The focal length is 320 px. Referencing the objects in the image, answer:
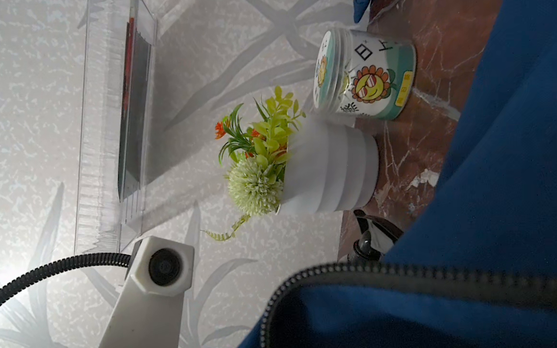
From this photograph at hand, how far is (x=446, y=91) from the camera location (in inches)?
11.18

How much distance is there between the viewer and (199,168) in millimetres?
561

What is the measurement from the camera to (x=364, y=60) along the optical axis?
332 mm

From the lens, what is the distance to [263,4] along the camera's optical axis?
1.797 ft

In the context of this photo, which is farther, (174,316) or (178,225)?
(178,225)

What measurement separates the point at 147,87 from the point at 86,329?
426 mm

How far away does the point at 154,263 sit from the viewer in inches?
7.55

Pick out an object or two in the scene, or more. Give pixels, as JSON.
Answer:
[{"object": "black zipper teeth", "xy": [463, 278]}]

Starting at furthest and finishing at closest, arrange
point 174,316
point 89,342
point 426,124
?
point 89,342 > point 426,124 > point 174,316

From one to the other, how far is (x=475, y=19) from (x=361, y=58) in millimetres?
99

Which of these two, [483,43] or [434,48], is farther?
[434,48]

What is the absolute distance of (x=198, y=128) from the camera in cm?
55.5

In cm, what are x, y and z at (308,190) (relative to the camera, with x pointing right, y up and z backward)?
(3.4, -1.9, -37.4)

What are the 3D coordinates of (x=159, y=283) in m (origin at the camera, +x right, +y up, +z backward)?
(-0.072, -0.063, -0.189)

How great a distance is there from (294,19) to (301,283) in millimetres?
538

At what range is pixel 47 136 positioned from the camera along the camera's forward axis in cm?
52.9

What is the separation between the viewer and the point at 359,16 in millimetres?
498

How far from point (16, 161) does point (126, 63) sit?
0.29m
